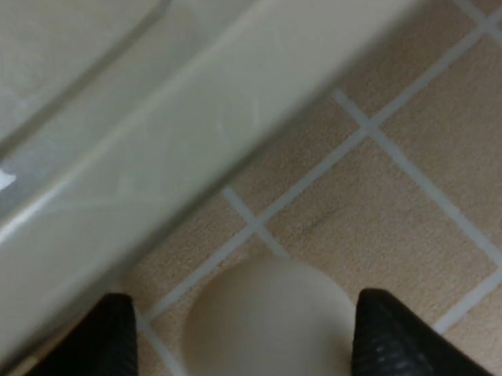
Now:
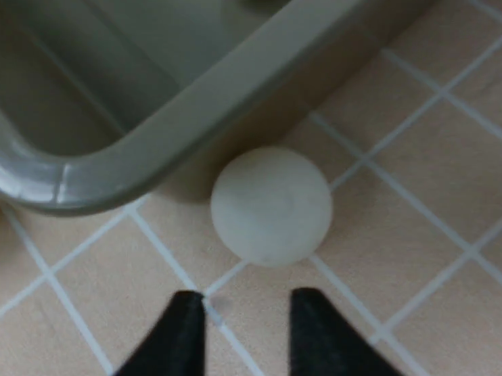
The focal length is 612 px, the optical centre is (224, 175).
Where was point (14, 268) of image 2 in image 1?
out of view
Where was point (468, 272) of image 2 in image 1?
out of view
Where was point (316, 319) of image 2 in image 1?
on the gripper
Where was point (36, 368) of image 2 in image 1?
out of view
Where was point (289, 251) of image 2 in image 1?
out of view
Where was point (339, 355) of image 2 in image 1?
on the gripper
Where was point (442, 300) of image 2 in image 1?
out of view
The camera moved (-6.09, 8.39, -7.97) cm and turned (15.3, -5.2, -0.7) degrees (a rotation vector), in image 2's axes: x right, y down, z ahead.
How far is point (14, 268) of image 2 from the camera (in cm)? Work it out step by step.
Match in image 1: out of view, so can't triangulate
Depth ≈ 23.4 cm
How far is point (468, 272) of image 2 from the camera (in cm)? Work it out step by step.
Match in image 1: out of view, so can't triangulate
Depth ≈ 19.6 cm
